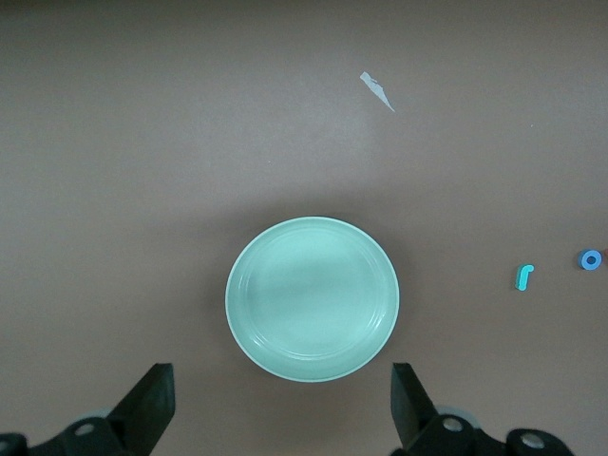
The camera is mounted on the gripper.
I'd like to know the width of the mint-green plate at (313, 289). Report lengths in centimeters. About 19.6 centimeters.
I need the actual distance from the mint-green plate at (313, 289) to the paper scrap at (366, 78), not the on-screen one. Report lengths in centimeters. Roughly 24.6 centimeters in a straight line.
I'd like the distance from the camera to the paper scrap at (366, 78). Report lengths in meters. Roughly 0.403 meters from the viewpoint.
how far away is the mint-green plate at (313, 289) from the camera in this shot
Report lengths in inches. 17.3 inches, roughly.
